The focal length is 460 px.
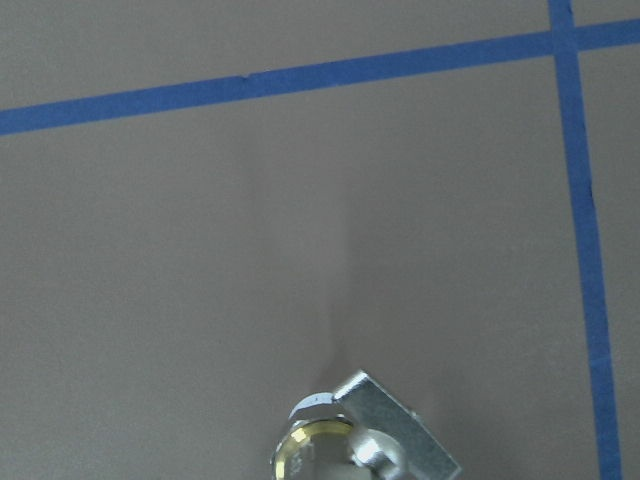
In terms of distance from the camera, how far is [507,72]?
199mm

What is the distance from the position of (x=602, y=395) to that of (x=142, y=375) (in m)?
0.209

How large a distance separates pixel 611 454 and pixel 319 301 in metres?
0.154

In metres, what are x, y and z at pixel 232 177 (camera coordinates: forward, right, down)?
(0.201, -0.038, -0.028)

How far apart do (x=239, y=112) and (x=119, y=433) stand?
0.154 metres

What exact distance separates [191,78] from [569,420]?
22.8cm

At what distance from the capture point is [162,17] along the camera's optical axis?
19.5cm

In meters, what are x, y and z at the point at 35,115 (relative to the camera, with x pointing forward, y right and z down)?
(0.197, -0.121, -0.054)

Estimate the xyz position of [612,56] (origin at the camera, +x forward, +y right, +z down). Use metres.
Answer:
(0.199, 0.126, -0.080)

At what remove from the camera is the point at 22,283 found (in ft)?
0.668

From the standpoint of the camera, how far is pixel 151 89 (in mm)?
197

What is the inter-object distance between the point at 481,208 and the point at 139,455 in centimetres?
19.0

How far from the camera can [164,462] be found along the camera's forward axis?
8.33 inches

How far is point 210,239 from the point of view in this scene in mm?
203

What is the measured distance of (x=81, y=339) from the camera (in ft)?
0.676

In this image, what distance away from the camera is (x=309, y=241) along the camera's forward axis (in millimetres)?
204

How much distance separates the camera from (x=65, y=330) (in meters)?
0.206
